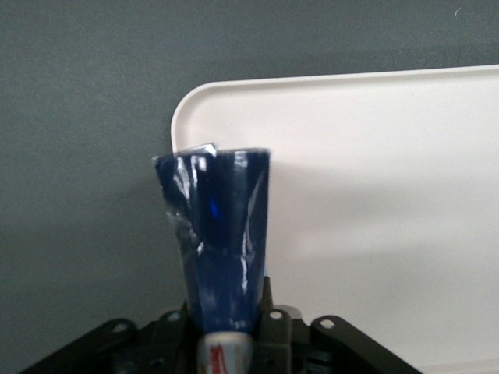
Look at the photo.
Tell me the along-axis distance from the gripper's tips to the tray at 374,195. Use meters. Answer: about 0.056 m
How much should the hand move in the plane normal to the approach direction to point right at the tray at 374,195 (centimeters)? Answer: 9.9 cm to the right, 4.0 cm up
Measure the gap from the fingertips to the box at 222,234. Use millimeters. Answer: about 58 mm
